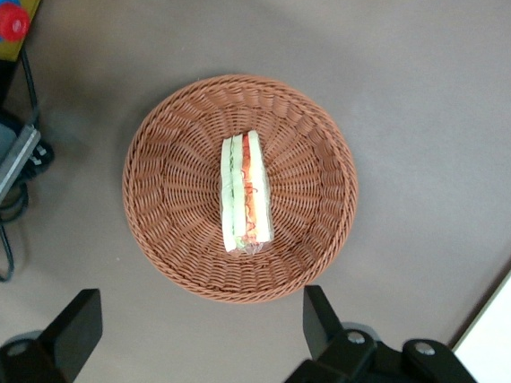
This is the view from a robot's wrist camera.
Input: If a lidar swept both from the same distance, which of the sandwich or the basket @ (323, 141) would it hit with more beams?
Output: the basket
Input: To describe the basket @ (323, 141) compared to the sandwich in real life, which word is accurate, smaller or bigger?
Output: bigger
